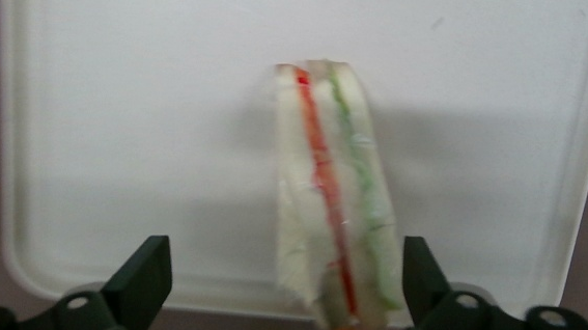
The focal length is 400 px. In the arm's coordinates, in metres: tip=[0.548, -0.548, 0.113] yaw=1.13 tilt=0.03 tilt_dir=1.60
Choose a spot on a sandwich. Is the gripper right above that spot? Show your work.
Sandwich: pixel (333, 201)
Spot straight below the gripper: (293, 201)
Error right in the image: about 0.021 m
Error up in the image: about 0.001 m
Image right, in the arm's axes = (cos(yaw), sin(yaw)) = (cos(1.13), sin(1.13)) = (0.427, 0.904)
Image up, in the arm's axes = (-sin(yaw), cos(yaw)) = (-0.904, 0.427)
Move = error right * image right + error up * image up = 0.021 * (0.427, 0.904) + 0.001 * (-0.904, 0.427) = (0.008, 0.019) m
Target = tip + move = (0.548, -0.548) + (0.008, 0.019) = (0.556, -0.529) m
Length of the move = sqrt(0.008^2 + 0.019^2) = 0.021 m
Lined up (within 0.02 m)? 0.021 >= 0.02, so no
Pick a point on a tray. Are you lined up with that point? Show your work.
Tray: pixel (120, 46)
Spot straight below the gripper: (293, 201)
Error right in the image: about -0.106 m
Error up in the image: about 0.082 m
Image right, in the arm's axes = (cos(yaw), sin(yaw)) = (cos(1.13), sin(1.13)) = (0.427, 0.904)
Image up, in the arm's axes = (-sin(yaw), cos(yaw)) = (-0.904, 0.427)
Move = error right * image right + error up * image up = -0.106 * (0.427, 0.904) + 0.082 * (-0.904, 0.427) = (-0.119, -0.061) m
Target = tip + move = (0.548, -0.548) + (-0.119, -0.061) = (0.429, -0.609) m
Length of the move = sqrt((-0.119)^2 + (-0.061)^2) = 0.134 m
Lined up (within 0.02 m)? 0.134 >= 0.02, so no
